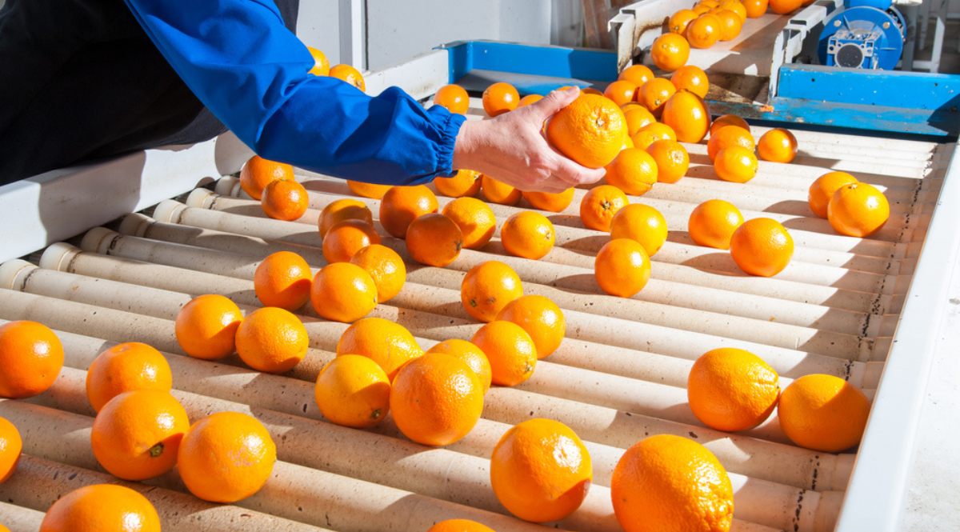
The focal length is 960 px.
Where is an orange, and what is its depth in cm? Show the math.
Location: (541, 470)
Edges: (508, 430), (574, 511)
Size in the image = sqrt((574 - 508)**2 + (511 - 430)**2) = 104 px
Real size ~ 8.0 cm
Distance = focal length * real size / size in the image = 960 * 8.0 / 104 = 73.8 cm
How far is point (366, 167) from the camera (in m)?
0.981
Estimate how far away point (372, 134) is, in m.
0.971
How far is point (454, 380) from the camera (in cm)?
79.0
